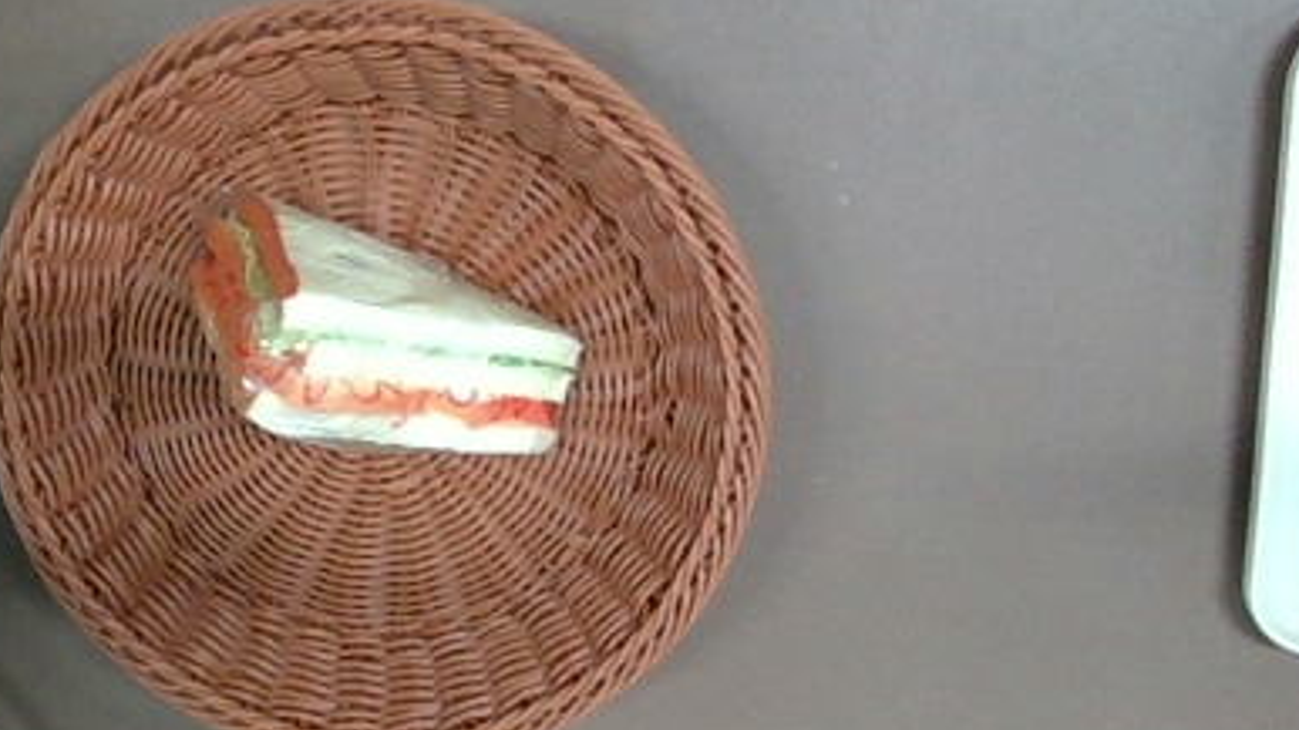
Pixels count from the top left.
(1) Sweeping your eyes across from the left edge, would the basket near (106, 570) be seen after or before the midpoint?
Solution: before
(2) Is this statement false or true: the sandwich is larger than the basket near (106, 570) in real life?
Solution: false
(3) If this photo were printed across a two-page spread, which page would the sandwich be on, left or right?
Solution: left
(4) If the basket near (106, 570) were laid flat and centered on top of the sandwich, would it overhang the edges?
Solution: yes
